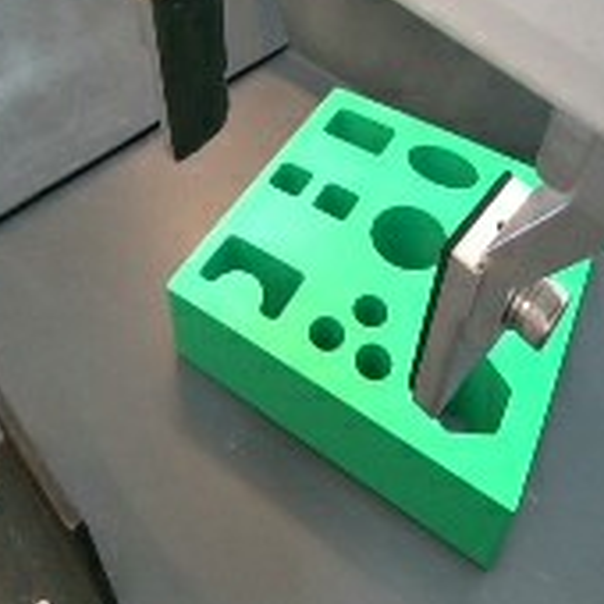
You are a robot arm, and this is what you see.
**Question:** Find the real distance, not the image one, between the point at (197, 307) and the point at (101, 268). [metres] Round it. Digits only.
**Answer:** 0.13

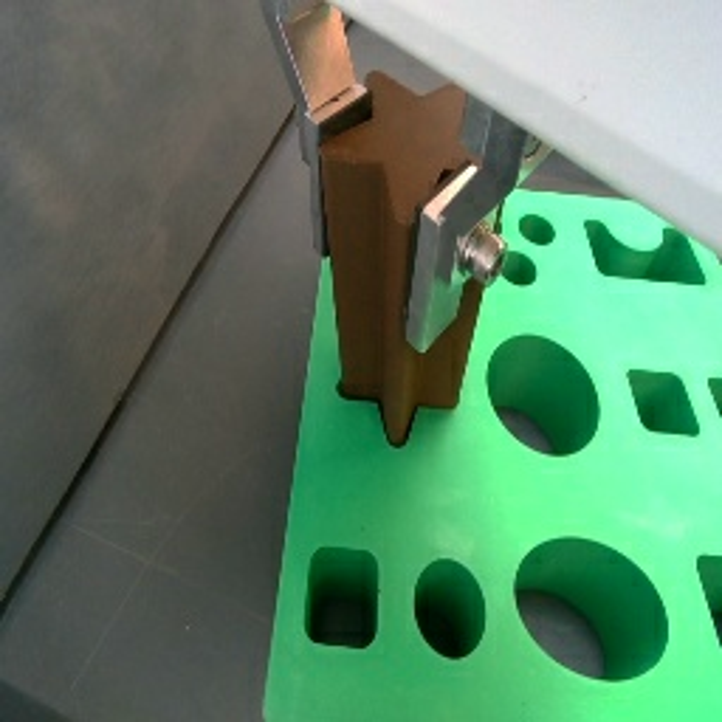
**Question:** Find the real distance, not the image one, between the point at (503, 486) and the point at (119, 46). [metres] Round it. Digits only.
**Answer:** 0.30

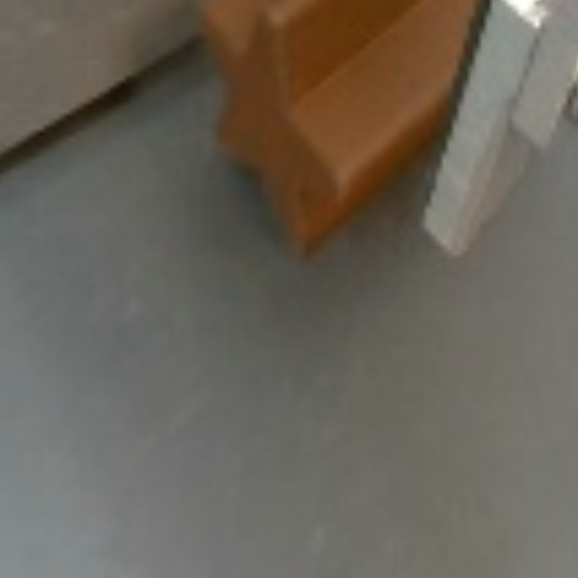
**Question:** Find the real distance, not the image one, between the point at (13, 89) and the point at (428, 302). [metres] Round it. Digits only.
**Answer:** 0.11

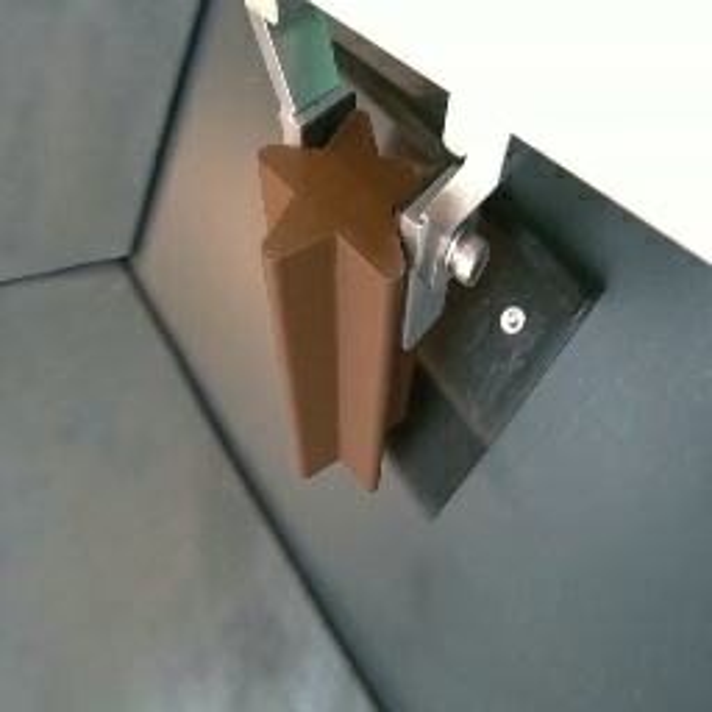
**Question:** Find the real distance, not the image one, between the point at (276, 471) and the point at (693, 312). [metres] Round it. Digits only.
**Answer:** 0.25

